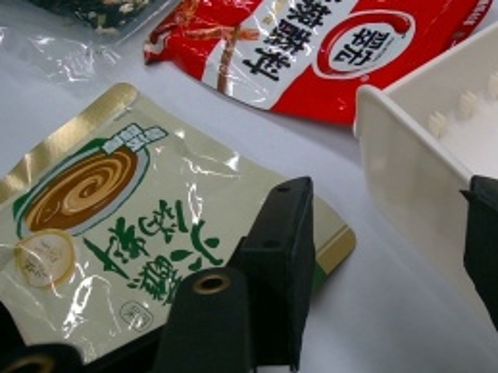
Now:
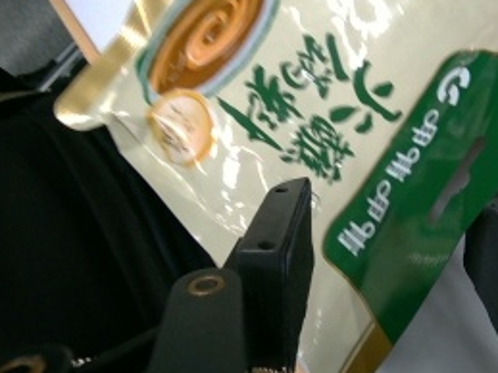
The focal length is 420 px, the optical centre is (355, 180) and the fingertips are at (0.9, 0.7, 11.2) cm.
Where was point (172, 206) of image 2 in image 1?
[18, 322]
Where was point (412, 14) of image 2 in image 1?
[237, 194]
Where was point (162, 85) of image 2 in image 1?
[35, 224]
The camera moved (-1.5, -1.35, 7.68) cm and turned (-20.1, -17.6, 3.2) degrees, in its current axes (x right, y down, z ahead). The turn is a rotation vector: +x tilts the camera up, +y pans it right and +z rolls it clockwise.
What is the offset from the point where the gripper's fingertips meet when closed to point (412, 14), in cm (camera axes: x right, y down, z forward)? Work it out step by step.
Match in image 1: (237, 194)
Lens distortion: small
Corrected for the turn = (237, 194) rotated by (20.1, 17.6, -3.2) degrees = (365, 46)
Disparity in x = 365 − 412 = -47 px
Pixels from centre = 365 − 355 = 10 px
Depth = (focal length × move right − pixels from centre × move ahead) / disparity = (420 × (-1.5) − 10 × 7.68) / (-47) = (-630 − 76.8) / (-47) = -706.8 / (-47) = 15.0 cm
Right of the camera = (x − centre x) × depth / focal length = (412 − 355) × 15.0 / 420 = 2.0 cm
Down from the camera = (y − centre y) × depth / focal length = (14 − 180) × 15.0 / 420 = -5.9 cm
Offset = (right, down, depth) − fingertips = (2.0, -5.9, 15.0) − (0.9, 0.7, 11.2) = (1.1, -6.6, 3.8) cm
Is that point where the fingertips would close? no
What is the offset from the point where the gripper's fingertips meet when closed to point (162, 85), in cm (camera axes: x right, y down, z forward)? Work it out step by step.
Match in image 1: (35, 224)
Lens distortion: small
Corrected for the turn = (35, 224) rotated by (20.1, 17.6, -3.2) degrees = (200, 90)
Disparity in x = 200 − 162 = 38 px
Pixels from centre = 200 − 355 = -155 px
Depth = (focal length × move right − pixels from centre × move ahead) / disparity = (420 × (-1.5) − (-155) × 7.68) / 38 = (-630 − (-1190.4)) / 38 = 560.4 / 38 = 14.7 cm
Right of the camera = (x − centre x) × depth / focal length = (162 − 355) × 14.7 / 420 = -6.8 cm
Down from the camera = (y − centre y) × depth / focal length = (85 − 180) × 14.7 / 420 = -3.3 cm
Offset = (right, down, depth) − fingertips = (-6.8, -3.3, 14.7) − (0.9, 0.7, 11.2) = (-7.7, -4.0, 3.5) cm
Is that point where the fingertips would close? no
